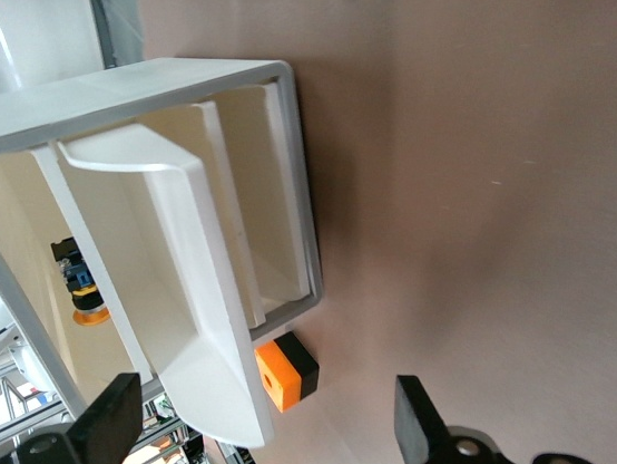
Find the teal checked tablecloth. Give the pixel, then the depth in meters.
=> I can't answer that: there isn't a teal checked tablecloth in the photo.
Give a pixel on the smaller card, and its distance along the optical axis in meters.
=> This photo doesn't show any smaller card.
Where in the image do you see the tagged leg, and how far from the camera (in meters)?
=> I don't see the tagged leg anywhere in the frame.
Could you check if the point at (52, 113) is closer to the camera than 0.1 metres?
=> no
